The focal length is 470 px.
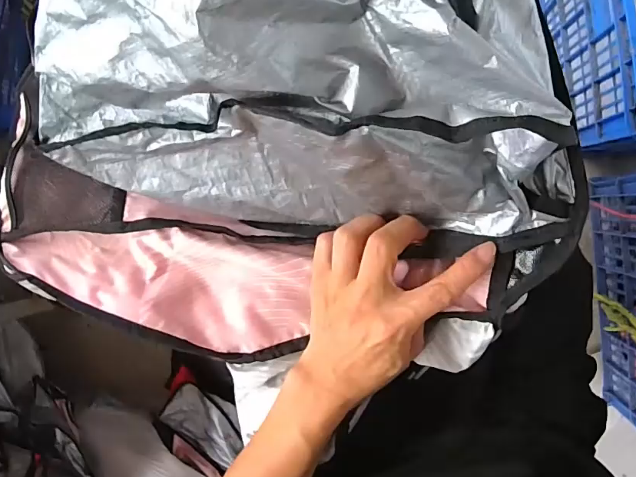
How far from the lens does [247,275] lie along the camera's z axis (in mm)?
403

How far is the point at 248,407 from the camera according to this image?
1.400 ft

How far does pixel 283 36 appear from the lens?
0.708ft

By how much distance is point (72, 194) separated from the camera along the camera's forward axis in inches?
16.32

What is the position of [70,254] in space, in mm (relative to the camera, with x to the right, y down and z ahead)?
(-242, 21, 409)

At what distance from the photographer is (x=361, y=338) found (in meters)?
0.33

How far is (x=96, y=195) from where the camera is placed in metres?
0.41

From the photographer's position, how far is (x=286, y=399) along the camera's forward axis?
367 millimetres

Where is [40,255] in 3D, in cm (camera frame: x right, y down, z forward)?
(-28.0, 2.4, 40.9)

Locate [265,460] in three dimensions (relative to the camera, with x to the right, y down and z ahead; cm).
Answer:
(-5.2, 17.8, 35.0)

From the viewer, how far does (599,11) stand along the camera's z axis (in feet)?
2.31

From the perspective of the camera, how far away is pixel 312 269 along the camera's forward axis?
0.37 m
